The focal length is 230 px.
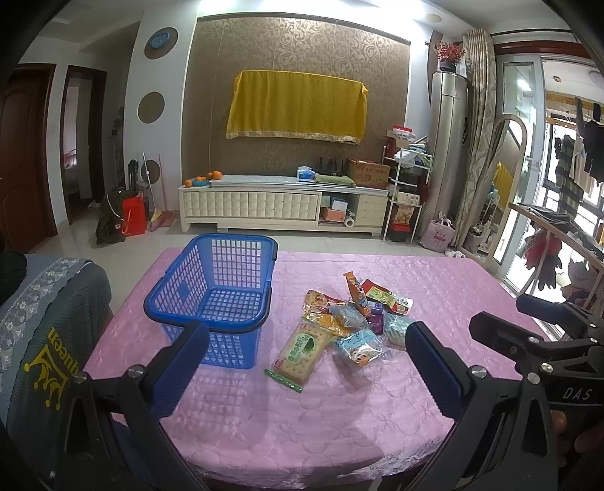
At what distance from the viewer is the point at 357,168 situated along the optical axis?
147.0cm

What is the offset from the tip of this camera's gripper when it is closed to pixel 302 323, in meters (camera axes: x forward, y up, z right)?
(0.225, -0.077, -0.006)

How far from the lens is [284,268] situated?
1.697 ft

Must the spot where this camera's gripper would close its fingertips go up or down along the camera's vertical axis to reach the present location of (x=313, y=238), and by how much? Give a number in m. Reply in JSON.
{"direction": "up", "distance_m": 0.126}

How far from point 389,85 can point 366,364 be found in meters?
1.890

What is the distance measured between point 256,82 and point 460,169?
1.644m

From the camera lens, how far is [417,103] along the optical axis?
1436 millimetres

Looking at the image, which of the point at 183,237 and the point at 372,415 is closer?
the point at 372,415

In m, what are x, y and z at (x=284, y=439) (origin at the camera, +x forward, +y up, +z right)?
(0.196, -0.210, -0.025)

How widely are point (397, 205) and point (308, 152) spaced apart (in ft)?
2.437

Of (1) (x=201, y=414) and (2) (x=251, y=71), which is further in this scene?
(2) (x=251, y=71)

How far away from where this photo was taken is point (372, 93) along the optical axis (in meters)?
1.395

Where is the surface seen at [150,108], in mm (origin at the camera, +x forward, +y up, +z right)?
(1228, 1122, -1212)

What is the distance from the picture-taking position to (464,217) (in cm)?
148.5

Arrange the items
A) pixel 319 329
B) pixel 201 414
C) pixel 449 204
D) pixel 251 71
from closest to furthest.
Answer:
pixel 201 414 < pixel 319 329 < pixel 251 71 < pixel 449 204

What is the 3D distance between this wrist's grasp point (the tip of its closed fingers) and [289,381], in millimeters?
192

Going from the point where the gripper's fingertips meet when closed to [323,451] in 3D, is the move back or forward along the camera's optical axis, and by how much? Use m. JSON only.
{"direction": "forward", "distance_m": 0.055}

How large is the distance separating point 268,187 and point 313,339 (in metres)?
1.225

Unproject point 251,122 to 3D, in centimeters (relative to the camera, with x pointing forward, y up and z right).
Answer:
(141.0, 91.5, -38.3)

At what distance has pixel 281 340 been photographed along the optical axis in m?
0.334

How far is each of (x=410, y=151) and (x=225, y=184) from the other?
1.252 metres

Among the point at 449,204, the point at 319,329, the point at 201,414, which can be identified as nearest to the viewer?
the point at 201,414

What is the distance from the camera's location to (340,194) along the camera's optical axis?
156.1 cm

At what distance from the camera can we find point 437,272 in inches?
21.83

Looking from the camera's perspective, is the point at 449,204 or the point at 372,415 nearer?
the point at 372,415

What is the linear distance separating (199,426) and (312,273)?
378 mm

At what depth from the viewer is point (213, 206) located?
4.660 feet
